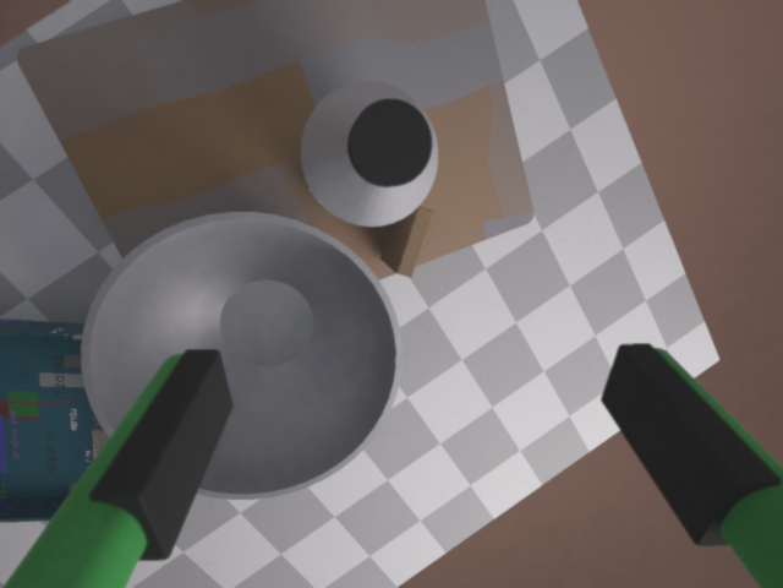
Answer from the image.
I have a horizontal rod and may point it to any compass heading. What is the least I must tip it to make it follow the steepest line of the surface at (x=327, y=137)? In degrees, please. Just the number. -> 59
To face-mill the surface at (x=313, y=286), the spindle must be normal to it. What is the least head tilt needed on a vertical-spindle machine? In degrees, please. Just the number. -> 40
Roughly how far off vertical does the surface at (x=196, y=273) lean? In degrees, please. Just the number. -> 42
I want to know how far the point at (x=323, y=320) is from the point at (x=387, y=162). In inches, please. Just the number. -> 7.7
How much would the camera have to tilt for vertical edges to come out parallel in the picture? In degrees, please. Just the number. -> 73
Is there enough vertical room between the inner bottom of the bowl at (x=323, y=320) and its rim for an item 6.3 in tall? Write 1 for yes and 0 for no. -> 0
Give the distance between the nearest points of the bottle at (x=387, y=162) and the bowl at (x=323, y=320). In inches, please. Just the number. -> 0.4
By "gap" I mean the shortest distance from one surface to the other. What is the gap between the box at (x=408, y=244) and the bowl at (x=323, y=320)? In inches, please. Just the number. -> 0.6
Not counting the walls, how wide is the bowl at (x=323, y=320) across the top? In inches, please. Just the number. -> 6.7
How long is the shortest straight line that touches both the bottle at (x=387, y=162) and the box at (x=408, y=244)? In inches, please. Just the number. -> 0.4
